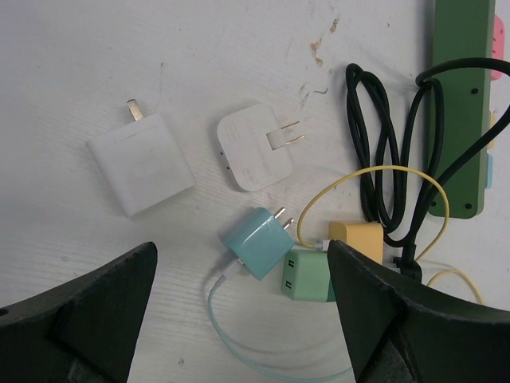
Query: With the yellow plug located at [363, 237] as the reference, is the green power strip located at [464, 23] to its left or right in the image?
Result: Right
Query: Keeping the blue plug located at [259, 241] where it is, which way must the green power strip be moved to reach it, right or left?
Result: Left
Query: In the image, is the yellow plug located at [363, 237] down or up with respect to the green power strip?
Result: Down
